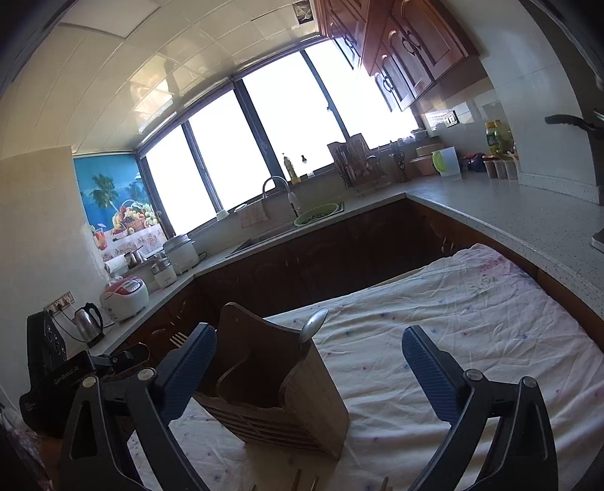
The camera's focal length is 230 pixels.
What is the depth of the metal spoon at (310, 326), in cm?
18.7
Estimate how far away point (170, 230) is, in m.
2.17
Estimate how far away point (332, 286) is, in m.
1.35
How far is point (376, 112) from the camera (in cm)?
157.9
